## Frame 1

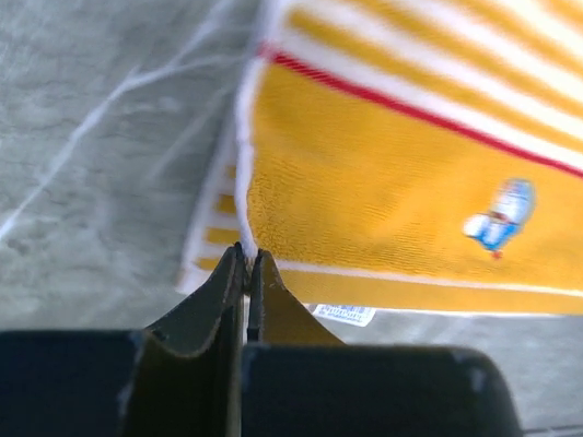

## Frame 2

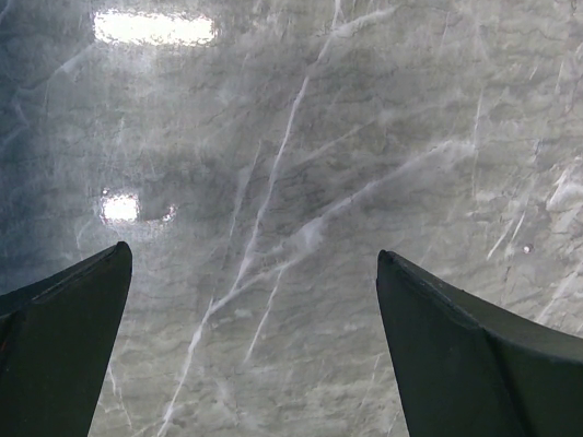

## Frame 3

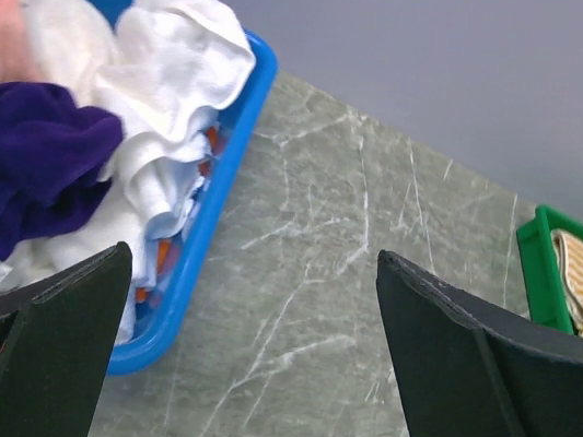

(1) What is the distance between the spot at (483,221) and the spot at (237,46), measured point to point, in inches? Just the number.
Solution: 19.9
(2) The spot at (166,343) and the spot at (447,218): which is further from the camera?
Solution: spot at (447,218)
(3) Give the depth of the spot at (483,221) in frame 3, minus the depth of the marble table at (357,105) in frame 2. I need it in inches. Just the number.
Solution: 20.6
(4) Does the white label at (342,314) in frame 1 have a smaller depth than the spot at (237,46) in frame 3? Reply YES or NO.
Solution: YES.
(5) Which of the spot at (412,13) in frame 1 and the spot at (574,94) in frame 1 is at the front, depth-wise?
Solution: spot at (412,13) in frame 1
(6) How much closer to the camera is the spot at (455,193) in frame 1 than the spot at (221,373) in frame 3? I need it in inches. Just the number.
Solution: 7.6
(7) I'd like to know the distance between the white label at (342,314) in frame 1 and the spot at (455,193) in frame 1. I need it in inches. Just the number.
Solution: 3.8
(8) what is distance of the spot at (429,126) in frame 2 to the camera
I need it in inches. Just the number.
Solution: 8.1
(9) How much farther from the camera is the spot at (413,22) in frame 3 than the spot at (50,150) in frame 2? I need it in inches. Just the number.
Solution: 16.2
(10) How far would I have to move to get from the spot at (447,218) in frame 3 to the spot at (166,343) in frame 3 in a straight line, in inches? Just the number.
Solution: 20.5
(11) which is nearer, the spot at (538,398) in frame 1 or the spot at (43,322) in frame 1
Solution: spot at (43,322) in frame 1
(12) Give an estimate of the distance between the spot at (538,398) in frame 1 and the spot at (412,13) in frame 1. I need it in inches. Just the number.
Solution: 19.2
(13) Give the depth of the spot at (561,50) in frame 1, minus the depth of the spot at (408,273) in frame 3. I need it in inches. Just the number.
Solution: 3.2
